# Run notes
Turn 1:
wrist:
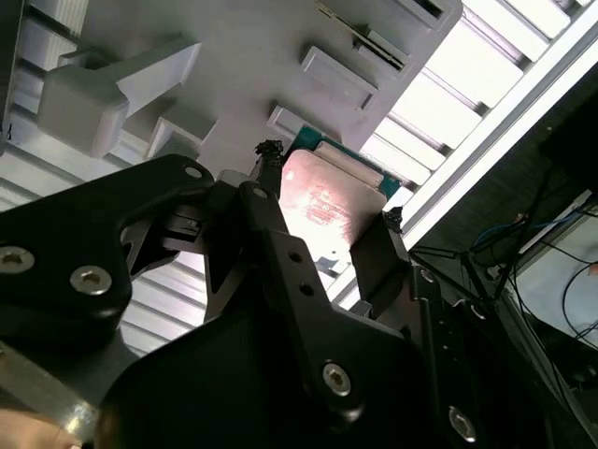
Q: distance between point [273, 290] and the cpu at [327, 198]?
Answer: 2.9 in.
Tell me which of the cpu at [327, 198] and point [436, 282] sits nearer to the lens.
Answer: Point [436, 282].
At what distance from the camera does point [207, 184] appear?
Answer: 4.1 in.
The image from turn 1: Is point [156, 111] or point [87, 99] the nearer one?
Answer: Point [87, 99].
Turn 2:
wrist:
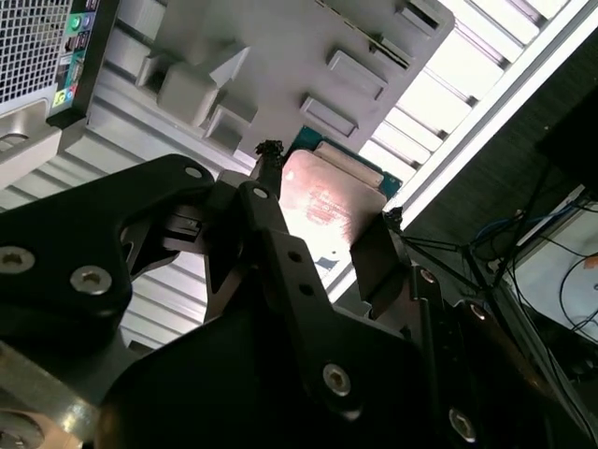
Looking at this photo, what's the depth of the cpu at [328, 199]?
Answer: 5.6 in.
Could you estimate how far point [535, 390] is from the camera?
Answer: 3.4 in.
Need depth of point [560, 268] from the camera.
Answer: 51.2 in.
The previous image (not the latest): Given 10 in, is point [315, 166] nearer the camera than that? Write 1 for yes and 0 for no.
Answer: 1
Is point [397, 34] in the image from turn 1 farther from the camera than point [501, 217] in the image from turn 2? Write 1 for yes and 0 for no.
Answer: 0
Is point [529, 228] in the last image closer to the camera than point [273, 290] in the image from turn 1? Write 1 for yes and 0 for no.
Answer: 0
